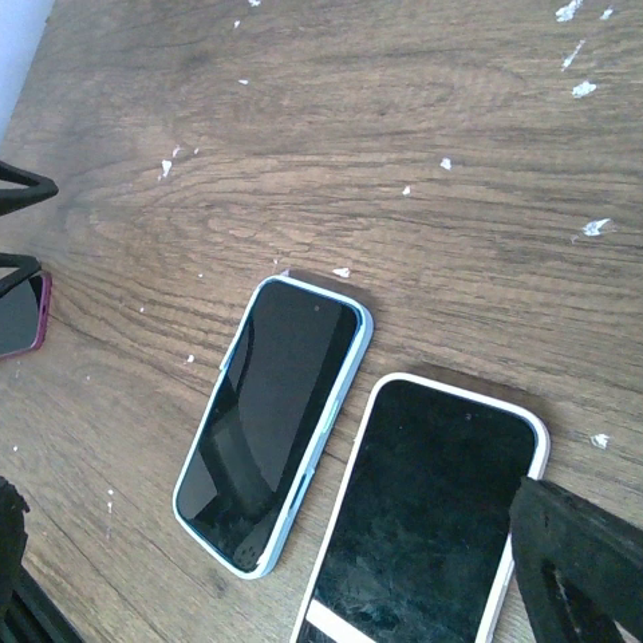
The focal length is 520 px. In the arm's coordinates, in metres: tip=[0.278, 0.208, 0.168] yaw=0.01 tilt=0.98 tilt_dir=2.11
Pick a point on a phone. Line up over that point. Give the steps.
Phone: pixel (290, 365)
Spot straight below the gripper: (487, 513)
Offset right in the image ≈ -0.088 m
Offset up in the image ≈ 0.074 m
Image right, in the arm's axes = (cos(yaw), sin(yaw)) = (cos(0.01), sin(0.01)) = (1.000, 0.010)
Image up, in the arm's axes = (-sin(yaw), cos(yaw)) = (-0.010, 1.000)
Move = offset right × image right + offset up × image up = -0.088 × (1.000, 0.010) + 0.074 × (-0.010, 1.000) = (-0.089, 0.073) m
New position = tip + move = (0.278, 0.208) + (-0.089, 0.073) = (0.189, 0.281) m
Distance to move = √((-0.089)² + 0.073²) = 0.115 m
Lined up to begin with (within 0.02 m)? 0.115 ≥ 0.02, so no
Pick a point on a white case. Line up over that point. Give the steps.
White case: pixel (304, 474)
Spot straight below the gripper: (487, 513)
Offset right in the image ≈ -0.084 m
Offset up in the image ≈ 0.019 m
Image right, in the arm's axes = (cos(yaw), sin(yaw)) = (cos(0.01), sin(0.01)) = (1.000, 0.010)
Image up, in the arm's axes = (-sin(yaw), cos(yaw)) = (-0.010, 1.000)
Move = offset right × image right + offset up × image up = -0.084 × (1.000, 0.010) + 0.019 × (-0.010, 1.000) = (-0.084, 0.018) m
New position = tip + move = (0.278, 0.208) + (-0.084, 0.018) = (0.194, 0.226) m
Distance to move = √((-0.084)² + 0.018²) = 0.086 m
Lined up to begin with (within 0.02 m)? 0.086 ≥ 0.02, so no
